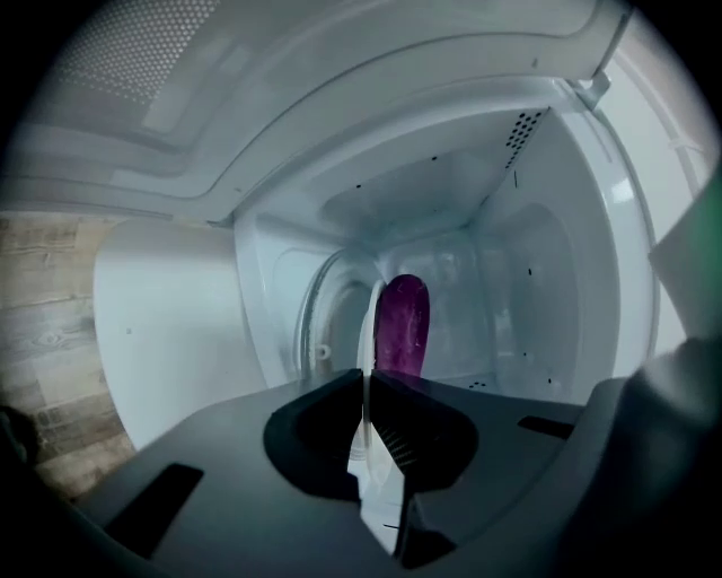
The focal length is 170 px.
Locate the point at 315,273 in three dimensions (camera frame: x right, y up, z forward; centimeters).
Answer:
(-4.0, 1.2, 14.3)

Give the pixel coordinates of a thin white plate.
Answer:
[370,327]

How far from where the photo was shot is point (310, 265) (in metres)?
0.142

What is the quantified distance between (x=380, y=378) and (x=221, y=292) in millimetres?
122

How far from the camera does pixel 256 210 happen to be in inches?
3.91

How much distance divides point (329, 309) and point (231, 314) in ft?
0.263

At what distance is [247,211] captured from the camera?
0.332ft

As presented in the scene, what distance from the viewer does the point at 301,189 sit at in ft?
0.301

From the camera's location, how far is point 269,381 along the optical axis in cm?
10.7

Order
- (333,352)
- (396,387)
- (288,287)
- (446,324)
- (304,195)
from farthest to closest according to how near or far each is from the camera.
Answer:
(446,324)
(333,352)
(288,287)
(304,195)
(396,387)

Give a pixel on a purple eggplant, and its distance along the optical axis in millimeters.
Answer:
(404, 323), 127 millimeters

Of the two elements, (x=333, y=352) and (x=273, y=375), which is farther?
(x=333, y=352)

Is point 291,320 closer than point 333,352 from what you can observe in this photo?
Yes

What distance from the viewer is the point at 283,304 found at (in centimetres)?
11.5

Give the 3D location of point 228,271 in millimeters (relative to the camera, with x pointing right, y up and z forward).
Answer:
(-102, 13, 110)

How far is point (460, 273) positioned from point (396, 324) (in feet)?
0.764

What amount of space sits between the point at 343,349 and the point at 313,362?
44mm

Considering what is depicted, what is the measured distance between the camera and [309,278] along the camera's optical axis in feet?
0.451

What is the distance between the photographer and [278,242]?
11.7 cm
